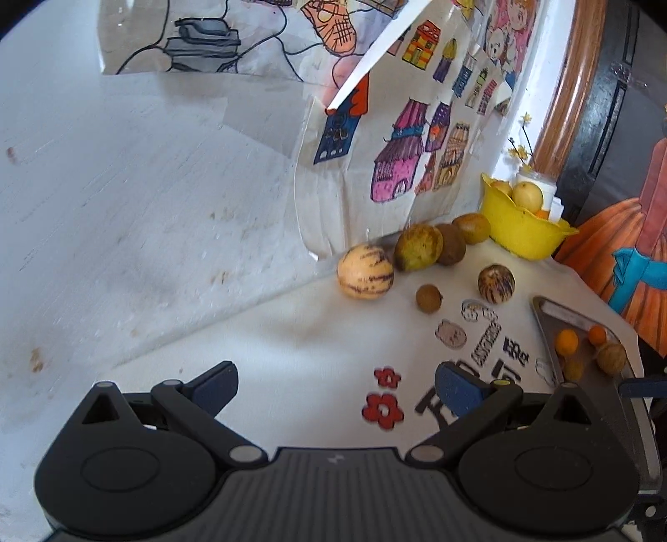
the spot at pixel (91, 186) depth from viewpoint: 0.108 m
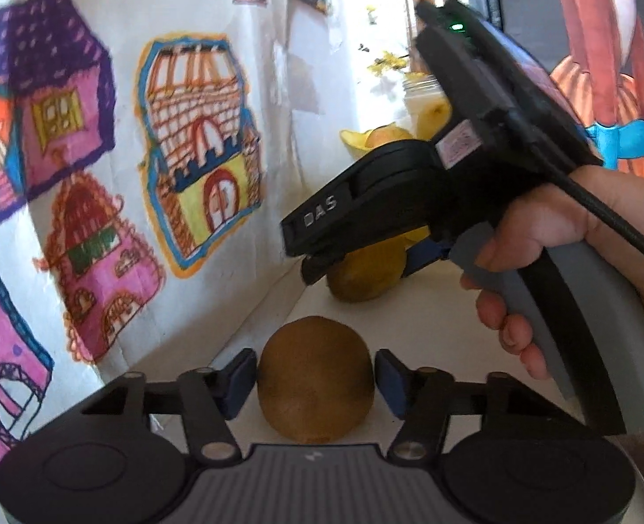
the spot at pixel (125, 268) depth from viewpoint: 0.098 m
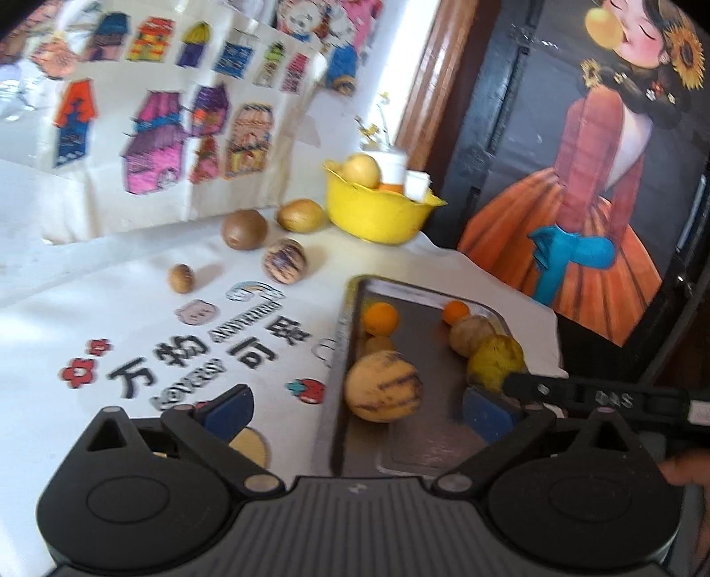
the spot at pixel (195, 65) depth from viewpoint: 0.244 m
